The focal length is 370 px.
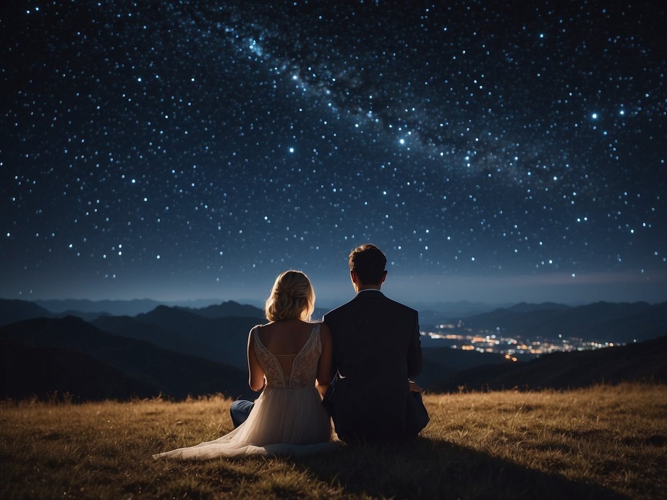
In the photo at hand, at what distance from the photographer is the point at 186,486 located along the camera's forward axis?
322cm

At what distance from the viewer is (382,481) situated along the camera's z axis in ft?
10.5

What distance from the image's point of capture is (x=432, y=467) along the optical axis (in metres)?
3.45

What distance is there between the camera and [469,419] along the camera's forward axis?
6061 millimetres

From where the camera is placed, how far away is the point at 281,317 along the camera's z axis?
4399mm

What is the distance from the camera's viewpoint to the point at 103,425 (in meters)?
6.09

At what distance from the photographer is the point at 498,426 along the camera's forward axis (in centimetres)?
547

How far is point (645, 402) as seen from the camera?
739 centimetres

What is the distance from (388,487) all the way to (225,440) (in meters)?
2.37

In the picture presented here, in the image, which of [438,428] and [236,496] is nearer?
[236,496]

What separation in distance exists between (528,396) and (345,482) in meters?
7.46

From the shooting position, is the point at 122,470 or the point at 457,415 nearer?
the point at 122,470

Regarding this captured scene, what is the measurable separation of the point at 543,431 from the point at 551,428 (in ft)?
0.99

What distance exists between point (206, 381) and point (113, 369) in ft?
72.2

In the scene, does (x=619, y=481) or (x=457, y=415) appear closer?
(x=619, y=481)

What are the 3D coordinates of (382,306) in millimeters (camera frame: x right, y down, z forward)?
(540, 627, 4032)

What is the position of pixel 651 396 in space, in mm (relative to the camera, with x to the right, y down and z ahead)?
(7053, 3295, 8119)

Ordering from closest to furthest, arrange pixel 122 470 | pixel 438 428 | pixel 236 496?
pixel 236 496 < pixel 122 470 < pixel 438 428

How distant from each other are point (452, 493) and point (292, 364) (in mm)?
2130

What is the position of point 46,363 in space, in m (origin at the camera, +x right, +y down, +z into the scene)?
(-42.96, 17.18, 56.30)

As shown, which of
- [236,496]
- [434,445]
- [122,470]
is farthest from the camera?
[434,445]

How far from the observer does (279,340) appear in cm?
439

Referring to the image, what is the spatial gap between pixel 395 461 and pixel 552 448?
2.21 metres
